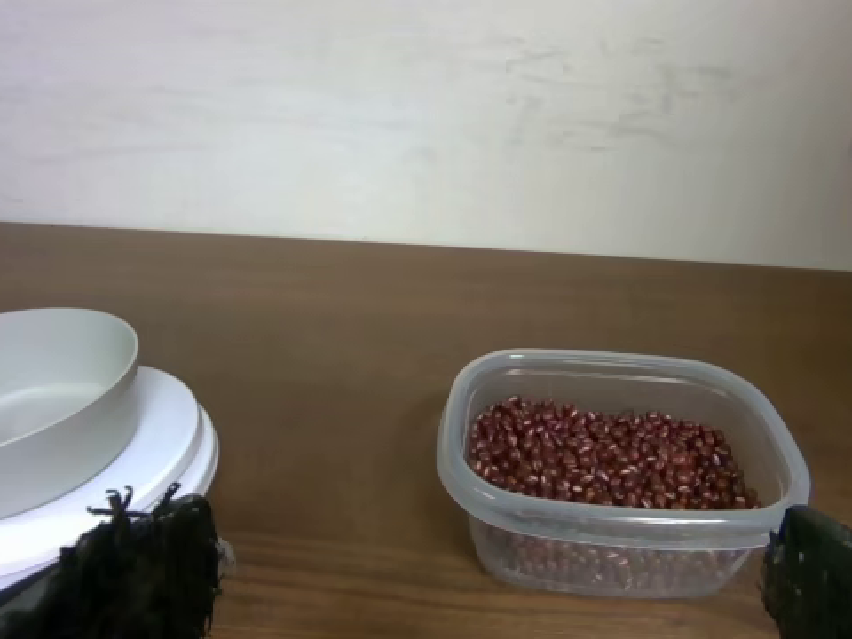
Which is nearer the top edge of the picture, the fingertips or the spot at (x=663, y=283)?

The spot at (x=663, y=283).

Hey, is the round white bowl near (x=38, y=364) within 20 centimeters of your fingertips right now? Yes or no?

No.

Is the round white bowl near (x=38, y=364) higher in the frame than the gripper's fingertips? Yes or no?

Yes.

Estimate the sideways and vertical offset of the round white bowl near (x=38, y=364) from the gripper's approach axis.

Left 25.1 centimeters, down 7.9 centimeters.

